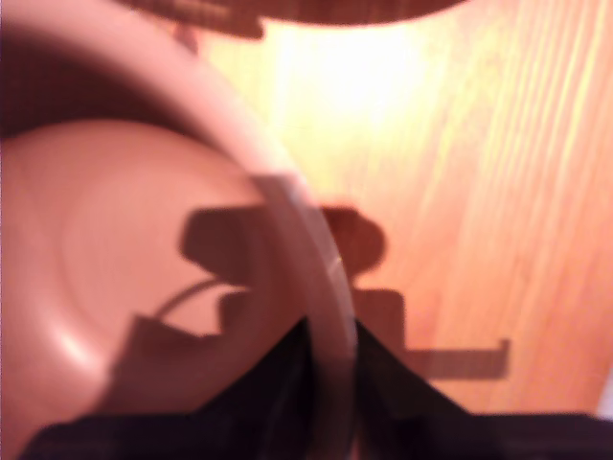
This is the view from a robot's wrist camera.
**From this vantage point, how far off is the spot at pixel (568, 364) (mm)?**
I'd say 210 mm.

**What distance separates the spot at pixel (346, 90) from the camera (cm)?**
Depth: 19.2 cm.

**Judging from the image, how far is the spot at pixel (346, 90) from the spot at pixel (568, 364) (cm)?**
Close to 16.8 cm.

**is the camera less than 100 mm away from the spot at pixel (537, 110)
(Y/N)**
N

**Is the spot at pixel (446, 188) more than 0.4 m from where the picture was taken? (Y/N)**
N

